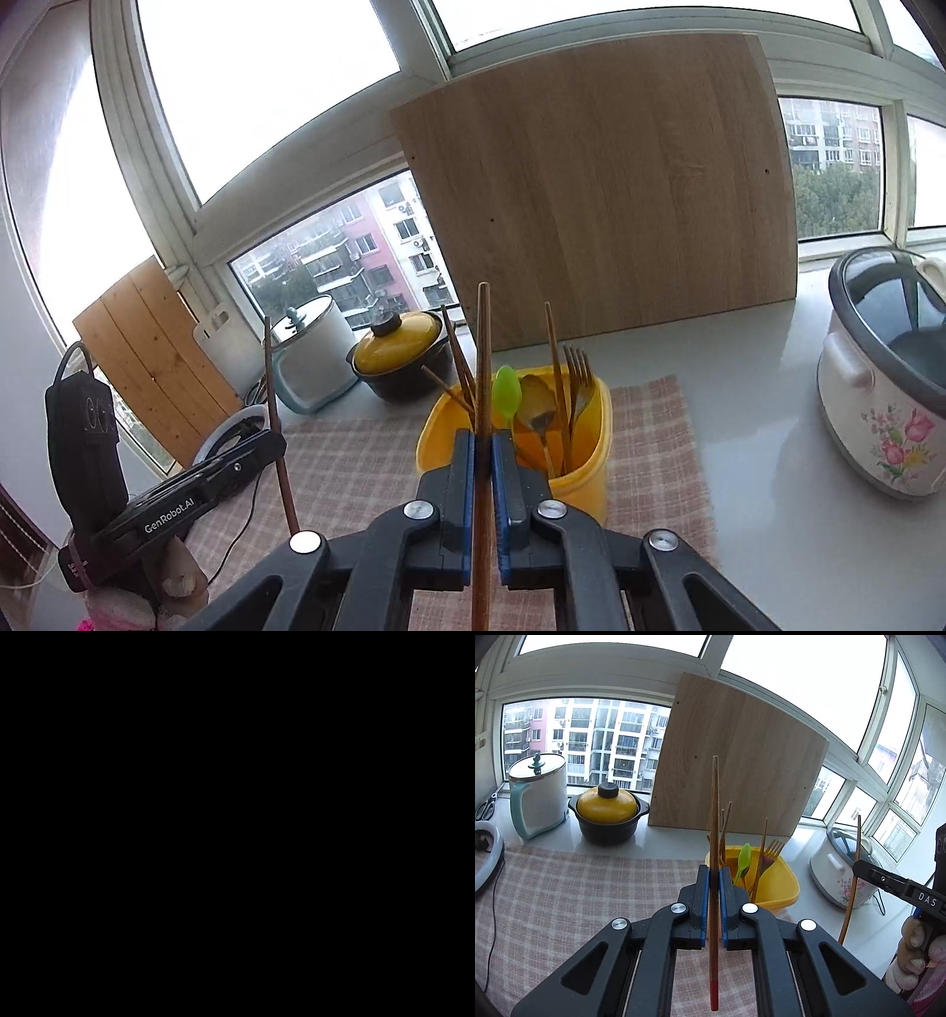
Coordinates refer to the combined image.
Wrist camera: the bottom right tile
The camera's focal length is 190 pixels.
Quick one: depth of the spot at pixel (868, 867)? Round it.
Approximately 5 inches
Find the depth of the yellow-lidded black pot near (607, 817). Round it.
Approximately 14 inches
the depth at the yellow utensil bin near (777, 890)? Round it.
Approximately 12 inches
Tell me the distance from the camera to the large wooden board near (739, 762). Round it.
Approximately 19 inches
